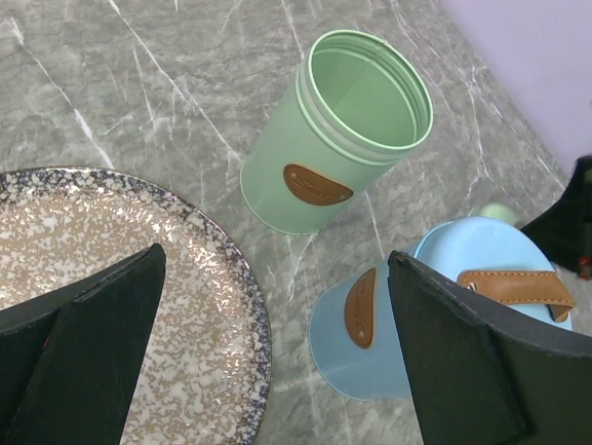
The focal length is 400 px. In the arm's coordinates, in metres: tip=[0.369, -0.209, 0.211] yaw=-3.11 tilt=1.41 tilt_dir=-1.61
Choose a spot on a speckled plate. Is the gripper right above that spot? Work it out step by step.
Speckled plate: at (44, 227)
Where the gripper would land: (185, 346)
Error right in the picture ~ -0.115 m
Error up in the picture ~ 0.075 m
Picture right, in the arm's axes = (cos(yaw), sin(yaw)) = (cos(-3.11), sin(-3.11)) = (-1.000, -0.032)
Picture up, in the arm's axes = (-sin(yaw), cos(yaw)) = (0.032, -1.000)
Move = error right * picture right + error up * picture up = -0.115 * (-1.000, -0.032) + 0.075 * (0.032, -1.000) = (0.117, -0.071) m
Target = tip + move = (0.369, -0.209) + (0.117, -0.071) = (0.486, -0.280) m
Length of the move = sqrt(0.117**2 + (-0.071)**2) = 0.137 m
Lined up (within 0.02 m)? 0.137 >= 0.02, so no
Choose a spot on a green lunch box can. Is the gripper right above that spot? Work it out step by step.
Green lunch box can: at (355, 110)
Where the gripper would land: (185, 346)
Error right in the picture ~ 0.111 m
Error up in the picture ~ 0.203 m
Picture right, in the arm's axes = (cos(yaw), sin(yaw)) = (cos(-3.11), sin(-3.11)) = (-1.000, -0.032)
Picture up, in the arm's axes = (-sin(yaw), cos(yaw)) = (0.032, -1.000)
Move = error right * picture right + error up * picture up = 0.111 * (-1.000, -0.032) + 0.203 * (0.032, -1.000) = (-0.105, -0.207) m
Target = tip + move = (0.369, -0.209) + (-0.105, -0.207) = (0.264, -0.416) m
Length of the move = sqrt((-0.105)**2 + (-0.207)**2) = 0.232 m
Lined up (within 0.02 m)? 0.232 >= 0.02, so no
